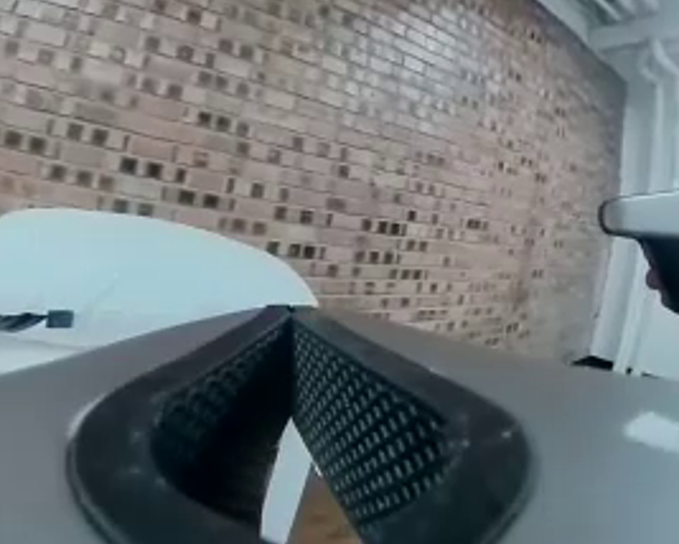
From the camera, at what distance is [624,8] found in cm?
193.3

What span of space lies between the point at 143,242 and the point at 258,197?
58.1cm

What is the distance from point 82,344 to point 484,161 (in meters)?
1.750

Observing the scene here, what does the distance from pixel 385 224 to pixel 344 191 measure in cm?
23.9

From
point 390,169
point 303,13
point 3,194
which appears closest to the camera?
point 3,194

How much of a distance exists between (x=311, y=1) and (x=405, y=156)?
0.702 meters

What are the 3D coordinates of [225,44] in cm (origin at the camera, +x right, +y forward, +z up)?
(-34.0, 96.7, 66.9)

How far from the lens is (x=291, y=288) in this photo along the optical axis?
2.424ft

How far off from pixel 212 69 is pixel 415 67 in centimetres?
84.5

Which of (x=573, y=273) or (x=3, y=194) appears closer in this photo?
(x=3, y=194)

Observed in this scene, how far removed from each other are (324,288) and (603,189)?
248.3cm

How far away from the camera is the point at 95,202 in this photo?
0.929 m

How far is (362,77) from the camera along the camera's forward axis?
126.3 centimetres

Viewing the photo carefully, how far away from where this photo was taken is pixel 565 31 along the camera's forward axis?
200.8 cm

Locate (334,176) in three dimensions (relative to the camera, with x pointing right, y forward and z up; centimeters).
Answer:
(-1.4, 132.0, 32.8)

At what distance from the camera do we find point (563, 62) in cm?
203.7

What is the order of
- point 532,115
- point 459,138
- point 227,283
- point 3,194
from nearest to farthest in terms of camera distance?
point 227,283 → point 3,194 → point 459,138 → point 532,115

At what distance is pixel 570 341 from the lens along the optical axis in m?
2.841

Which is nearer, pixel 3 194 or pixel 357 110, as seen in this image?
pixel 3 194

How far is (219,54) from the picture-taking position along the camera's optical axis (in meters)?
0.970

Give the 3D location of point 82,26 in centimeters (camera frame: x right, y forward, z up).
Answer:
(-70.0, 73.7, 61.9)

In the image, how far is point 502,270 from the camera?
2.043 m

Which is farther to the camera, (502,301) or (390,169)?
(502,301)
